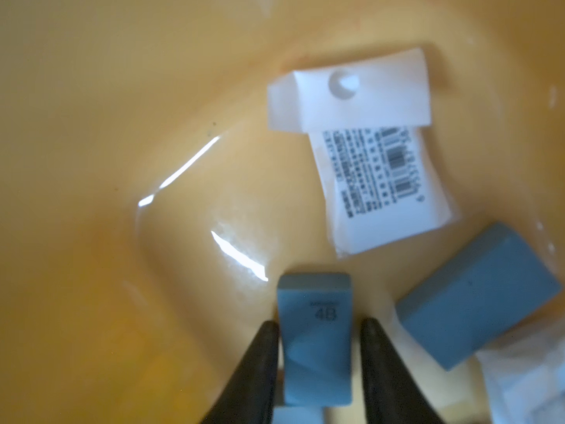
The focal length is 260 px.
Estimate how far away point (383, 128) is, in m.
0.070
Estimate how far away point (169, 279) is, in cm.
9.8
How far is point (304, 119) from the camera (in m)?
0.065
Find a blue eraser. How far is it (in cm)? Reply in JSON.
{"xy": [488, 288], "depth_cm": 8.0}
